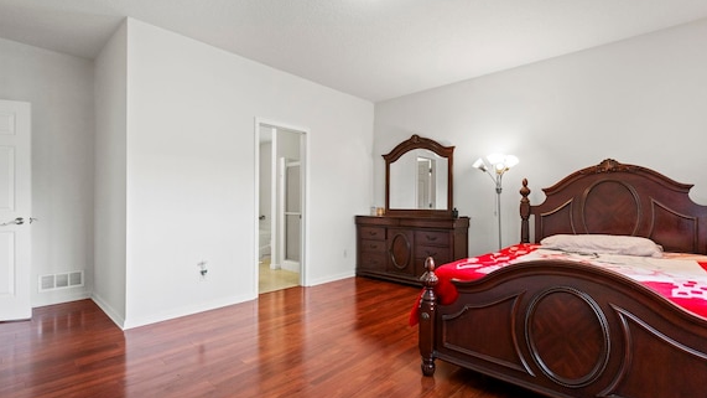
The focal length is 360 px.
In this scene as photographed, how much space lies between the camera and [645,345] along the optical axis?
1666 mm

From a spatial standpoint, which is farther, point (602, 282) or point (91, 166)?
point (91, 166)

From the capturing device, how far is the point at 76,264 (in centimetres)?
396

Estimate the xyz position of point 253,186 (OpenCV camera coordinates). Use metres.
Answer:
(-1.13, -0.14, 4.05)

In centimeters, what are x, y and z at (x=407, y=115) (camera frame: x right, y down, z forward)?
(80, -123, 531)

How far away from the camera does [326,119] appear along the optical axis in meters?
4.98

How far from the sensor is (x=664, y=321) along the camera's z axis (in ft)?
5.34

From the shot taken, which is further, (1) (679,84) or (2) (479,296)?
(1) (679,84)

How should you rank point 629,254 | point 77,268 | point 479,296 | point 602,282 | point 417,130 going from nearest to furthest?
point 602,282 < point 479,296 < point 629,254 < point 77,268 < point 417,130

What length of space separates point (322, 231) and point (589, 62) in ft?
11.9

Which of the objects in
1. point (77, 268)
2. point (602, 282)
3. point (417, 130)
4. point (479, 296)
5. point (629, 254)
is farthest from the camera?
point (417, 130)

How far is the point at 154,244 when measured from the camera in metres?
3.29

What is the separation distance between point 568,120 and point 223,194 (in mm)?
3787

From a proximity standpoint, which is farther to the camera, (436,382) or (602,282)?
(436,382)

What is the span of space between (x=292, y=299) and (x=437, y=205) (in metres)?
2.29

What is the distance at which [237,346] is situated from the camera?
276 centimetres

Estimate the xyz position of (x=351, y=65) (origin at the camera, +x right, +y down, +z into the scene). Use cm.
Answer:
(-3, -156, 419)

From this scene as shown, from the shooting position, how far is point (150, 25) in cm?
324

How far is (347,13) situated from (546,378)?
294 cm

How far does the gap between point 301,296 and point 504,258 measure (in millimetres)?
2363

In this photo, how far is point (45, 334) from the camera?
2.96m

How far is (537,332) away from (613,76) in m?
3.02

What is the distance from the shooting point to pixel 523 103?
4.21m
